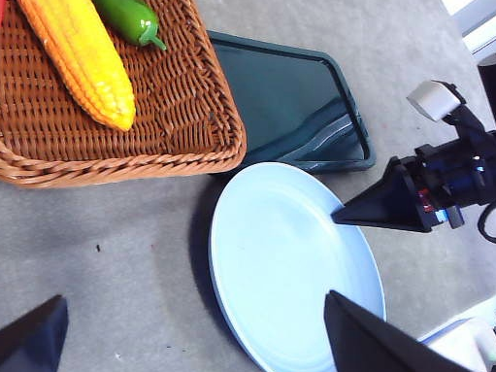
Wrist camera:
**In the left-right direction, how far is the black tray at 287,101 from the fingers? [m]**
For the black tray at 287,101: 0.10m to the right.

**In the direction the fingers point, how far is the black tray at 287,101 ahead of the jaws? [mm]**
Approx. 398mm.

